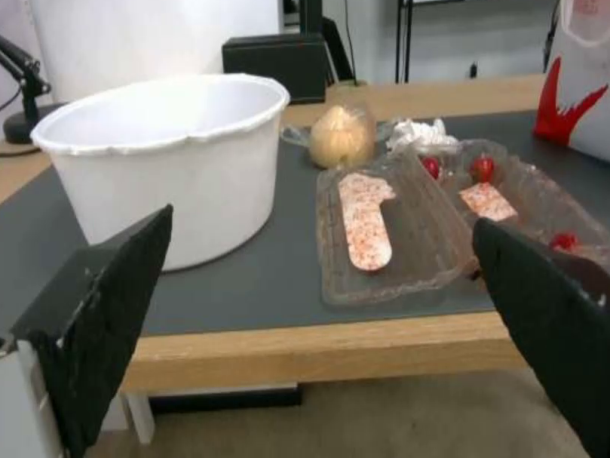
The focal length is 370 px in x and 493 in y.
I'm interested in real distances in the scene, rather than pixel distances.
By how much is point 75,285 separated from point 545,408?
4.590 ft

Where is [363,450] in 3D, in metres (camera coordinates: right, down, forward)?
(0.170, 0.488, 1.078)

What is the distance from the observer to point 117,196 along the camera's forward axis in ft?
0.912

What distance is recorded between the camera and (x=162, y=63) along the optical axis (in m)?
0.819

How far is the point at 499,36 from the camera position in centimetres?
293.7

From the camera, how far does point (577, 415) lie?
0.084m

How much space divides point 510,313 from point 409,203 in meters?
0.265

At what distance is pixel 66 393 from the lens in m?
0.072

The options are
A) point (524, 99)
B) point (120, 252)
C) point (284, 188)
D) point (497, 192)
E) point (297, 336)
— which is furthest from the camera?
point (524, 99)

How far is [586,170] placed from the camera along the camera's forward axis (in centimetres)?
42.1

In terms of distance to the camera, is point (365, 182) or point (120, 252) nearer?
point (120, 252)

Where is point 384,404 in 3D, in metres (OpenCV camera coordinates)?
(0.255, 0.424, 1.192)

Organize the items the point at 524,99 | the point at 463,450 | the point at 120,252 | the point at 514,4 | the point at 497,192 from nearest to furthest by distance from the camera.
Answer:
the point at 120,252 → the point at 497,192 → the point at 524,99 → the point at 463,450 → the point at 514,4

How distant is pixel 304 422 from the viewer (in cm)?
114.7

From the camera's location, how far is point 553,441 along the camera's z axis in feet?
3.524

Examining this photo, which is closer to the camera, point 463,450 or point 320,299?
point 320,299

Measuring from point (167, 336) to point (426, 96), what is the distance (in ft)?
2.039

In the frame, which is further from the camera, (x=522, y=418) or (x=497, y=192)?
(x=522, y=418)

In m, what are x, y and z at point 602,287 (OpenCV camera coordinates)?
(0.065, 0.010, 0.082)

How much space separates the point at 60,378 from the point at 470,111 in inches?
26.66

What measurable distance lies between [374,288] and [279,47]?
1.680ft

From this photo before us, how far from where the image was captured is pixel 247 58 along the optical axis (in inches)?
27.47

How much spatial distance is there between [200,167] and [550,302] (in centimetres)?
24.5
